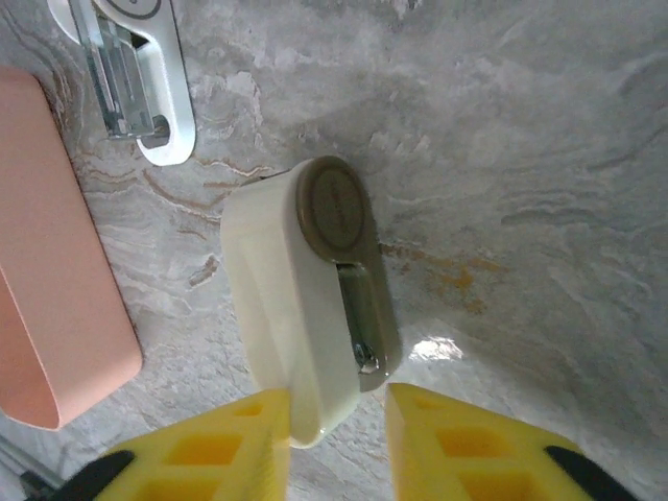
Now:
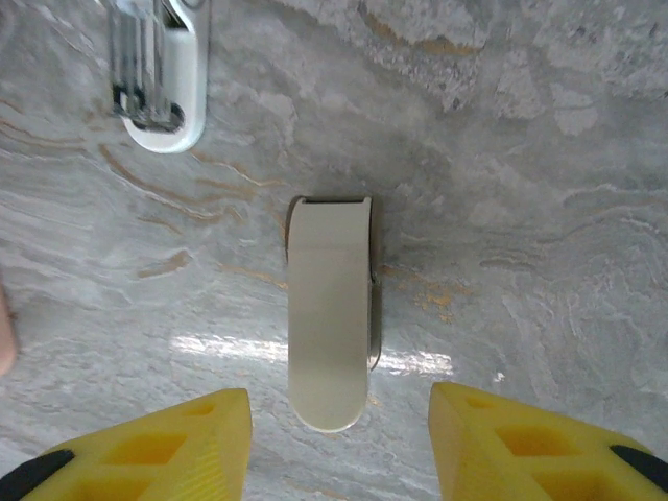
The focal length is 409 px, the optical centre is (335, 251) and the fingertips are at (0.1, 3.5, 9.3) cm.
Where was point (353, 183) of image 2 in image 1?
[324, 148]
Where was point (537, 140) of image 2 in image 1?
[543, 3]
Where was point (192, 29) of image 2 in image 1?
[152, 38]
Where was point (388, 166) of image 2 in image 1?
[355, 116]
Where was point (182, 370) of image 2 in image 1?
[237, 374]
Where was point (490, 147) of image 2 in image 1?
[473, 44]
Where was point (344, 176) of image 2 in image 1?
[315, 144]
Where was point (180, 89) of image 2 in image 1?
[160, 100]
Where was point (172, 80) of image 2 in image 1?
[152, 94]
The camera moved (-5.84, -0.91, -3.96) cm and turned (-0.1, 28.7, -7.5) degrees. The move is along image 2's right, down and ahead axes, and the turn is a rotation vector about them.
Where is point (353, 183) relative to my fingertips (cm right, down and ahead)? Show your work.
Match in image 1: (324, 148)
Lens distortion: small
Without the rotation = (324, 148) rotated by (0.1, -28.7, 7.5) degrees = (114, 116)
Disparity in x = 114 - 353 = -239 px
Pixels from centre = 114 - 335 = -221 px
Depth = (focal length * move right - pixels from centre * move ahead) / disparity = (409 * (-5.84) - (-221) * (-3.96)) / (-239) = (-2388.56 - 875.16) / (-239) = -3263.72 / (-239) = 13.7 cm
Right of the camera = (x - centre x) * depth / focal length = (353 - 335) * 13.7 / 409 = 0.6 cm
Down from the camera = (y - centre y) * depth / focal length = (183 - 251) * 13.7 / 409 = -2.3 cm
Offset = (right, down, depth) - fingertips = (0.6, -2.3, 13.7) - (0.1, 3.5, 9.3) = (0.5, -5.8, 4.4) cm
Between the fingers? no
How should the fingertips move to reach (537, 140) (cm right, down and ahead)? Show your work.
Match in image 1: (543, 3)
Lens distortion: small
Without the rotation = (543, 3) rotated by (0.1, -28.7, 7.5) degrees = (349, 46)
Disparity in x = 349 - 537 = -188 px
Pixels from centre = 349 - 335 = 14 px
Depth = (focal length * move right - pixels from centre * move ahead) / disparity = (409 * (-5.84) - 14 * (-3.96)) / (-188) = (-2388.56 - (-55.44)) / (-188) = -2333.12 / (-188) = 12.4 cm
Right of the camera = (x - centre x) * depth / focal length = (537 - 335) * 12.4 / 409 = 6.1 cm
Down from the camera = (y - centre y) * depth / focal length = (140 - 251) * 12.4 / 409 = -3.4 cm
Offset = (right, down, depth) - fingertips = (6.1, -3.4, 12.4) - (0.1, 3.5, 9.3) = (6.0, -6.9, 3.1) cm
Between the fingers? no
